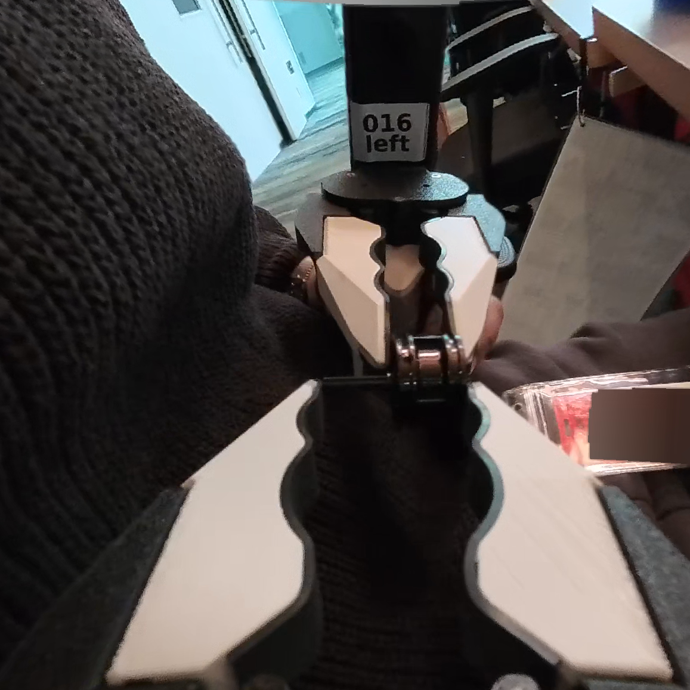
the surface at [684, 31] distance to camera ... 41 cm.
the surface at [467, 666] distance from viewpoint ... 13 cm.
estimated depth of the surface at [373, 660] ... 13 cm.
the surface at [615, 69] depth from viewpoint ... 65 cm.
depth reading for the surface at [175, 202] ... 17 cm.
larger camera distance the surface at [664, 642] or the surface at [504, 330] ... The surface at [504, 330].
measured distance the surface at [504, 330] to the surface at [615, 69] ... 49 cm.
